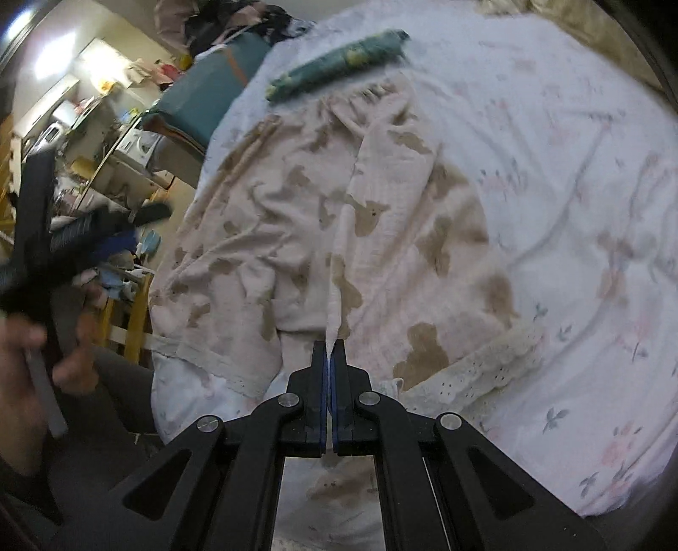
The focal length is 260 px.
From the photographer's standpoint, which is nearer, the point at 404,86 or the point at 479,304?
the point at 479,304

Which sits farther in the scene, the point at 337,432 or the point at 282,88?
the point at 282,88

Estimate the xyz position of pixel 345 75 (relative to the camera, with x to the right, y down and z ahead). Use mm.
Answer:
(34, -413, 401)

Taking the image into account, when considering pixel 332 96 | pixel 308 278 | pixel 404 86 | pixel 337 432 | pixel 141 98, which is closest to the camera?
pixel 337 432

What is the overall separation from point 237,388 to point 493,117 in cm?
41.6

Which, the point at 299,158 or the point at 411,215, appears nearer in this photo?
the point at 411,215

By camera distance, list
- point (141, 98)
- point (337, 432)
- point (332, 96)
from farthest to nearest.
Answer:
point (141, 98) → point (332, 96) → point (337, 432)

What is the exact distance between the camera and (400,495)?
0.135ft

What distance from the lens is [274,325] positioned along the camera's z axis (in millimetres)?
238

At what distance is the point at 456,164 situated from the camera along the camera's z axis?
22.4cm

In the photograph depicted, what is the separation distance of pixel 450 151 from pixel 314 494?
0.354m

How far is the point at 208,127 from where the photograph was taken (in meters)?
0.540

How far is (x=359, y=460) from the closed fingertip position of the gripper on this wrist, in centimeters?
11.0

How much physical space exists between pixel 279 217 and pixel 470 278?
0.227 m

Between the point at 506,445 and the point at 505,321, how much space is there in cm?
8.9

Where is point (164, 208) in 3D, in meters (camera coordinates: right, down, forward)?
(-0.123, -0.055, 0.163)

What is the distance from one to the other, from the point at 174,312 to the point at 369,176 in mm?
333

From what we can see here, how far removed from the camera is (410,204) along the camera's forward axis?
0.205 meters

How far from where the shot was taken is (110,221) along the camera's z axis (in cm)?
12.4

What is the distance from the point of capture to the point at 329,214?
0.910ft

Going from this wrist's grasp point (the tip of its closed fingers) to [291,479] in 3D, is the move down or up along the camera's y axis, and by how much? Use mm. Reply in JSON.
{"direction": "down", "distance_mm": 138}

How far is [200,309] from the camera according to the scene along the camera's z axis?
32.5cm

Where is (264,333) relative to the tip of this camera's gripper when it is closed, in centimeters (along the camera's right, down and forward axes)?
(-6.0, 1.1, 10.3)

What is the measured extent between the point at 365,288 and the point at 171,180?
10.024ft

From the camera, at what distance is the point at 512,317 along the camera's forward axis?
15.2 cm

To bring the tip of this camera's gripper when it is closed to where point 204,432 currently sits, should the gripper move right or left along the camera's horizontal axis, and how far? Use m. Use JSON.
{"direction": "left", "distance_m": 0.036}

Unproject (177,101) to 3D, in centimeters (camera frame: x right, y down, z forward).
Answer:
(-37.0, -44.5, 44.5)
